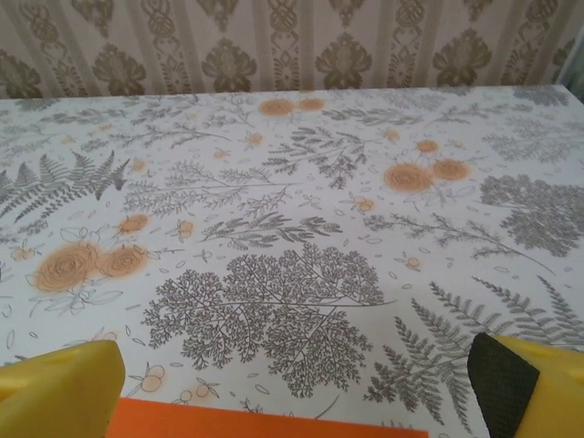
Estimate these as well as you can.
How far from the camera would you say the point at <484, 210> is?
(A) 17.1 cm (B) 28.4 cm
(B)
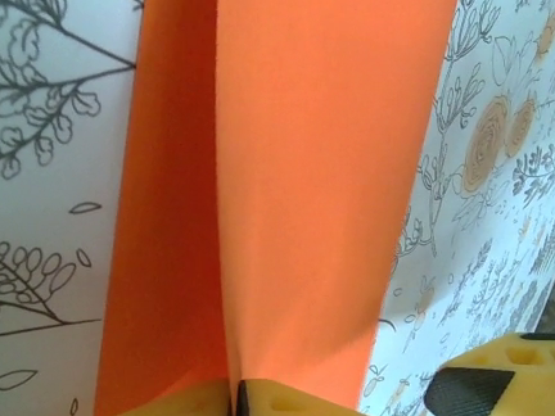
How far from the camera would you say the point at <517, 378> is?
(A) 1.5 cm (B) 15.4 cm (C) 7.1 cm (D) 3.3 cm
(B)
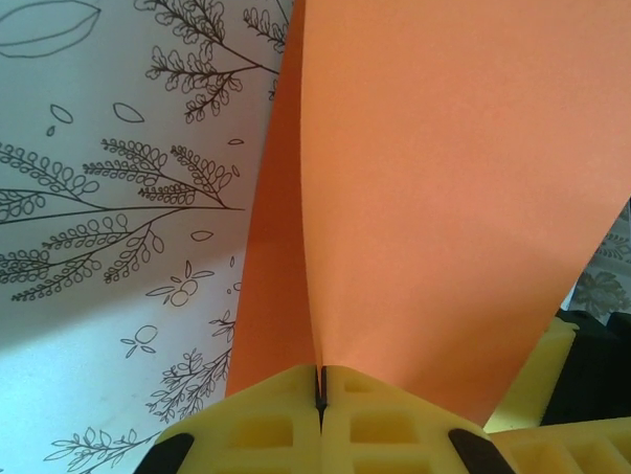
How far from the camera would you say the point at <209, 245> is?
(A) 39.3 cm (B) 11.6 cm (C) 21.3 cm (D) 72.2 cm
(B)
